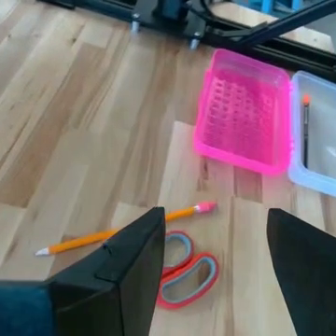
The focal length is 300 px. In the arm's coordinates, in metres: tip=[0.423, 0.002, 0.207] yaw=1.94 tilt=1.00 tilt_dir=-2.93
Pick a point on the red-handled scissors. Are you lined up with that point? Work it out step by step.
Red-handled scissors: pixel (185, 271)
Spot straight below the gripper: (149, 325)
Gap right in the picture ≈ 0.032 m
Gap up in the picture ≈ 0.051 m
Picture right, in the arm's axes = (cos(yaw), sin(yaw)) = (cos(1.94), sin(1.94)) = (-0.361, 0.933)
Picture up, in the arm's axes = (-sin(yaw), cos(yaw)) = (-0.933, -0.361)
Move = gap right × picture right + gap up × picture up = 0.032 × (-0.361, 0.933) + 0.051 × (-0.933, -0.361) = (-0.059, 0.011) m
New position = tip + move = (0.423, 0.002) + (-0.059, 0.011) = (0.364, 0.013) m
Distance to move = √((-0.059)² + 0.011²) = 0.060 m
Lined up (within 0.02 m)? 0.060 ≥ 0.02, so no
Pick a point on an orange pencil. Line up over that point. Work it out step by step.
Orange pencil: pixel (88, 240)
Spot straight below the gripper: (149, 325)
Gap right in the picture ≈ -0.070 m
Gap up in the picture ≈ 0.076 m
Picture right, in the arm's axes = (cos(yaw), sin(yaw)) = (cos(1.94), sin(1.94)) = (-0.361, 0.933)
Picture up, in the arm's axes = (-sin(yaw), cos(yaw)) = (-0.933, -0.361)
Move = gap right × picture right + gap up × picture up = -0.070 × (-0.361, 0.933) + 0.076 × (-0.933, -0.361) = (-0.046, -0.093) m
New position = tip + move = (0.423, 0.002) + (-0.046, -0.093) = (0.377, -0.091) m
Distance to move = √((-0.046)² + (-0.093)²) = 0.104 m
Already lined up (within 0.02 m)? 0.104 ≥ 0.02, so no
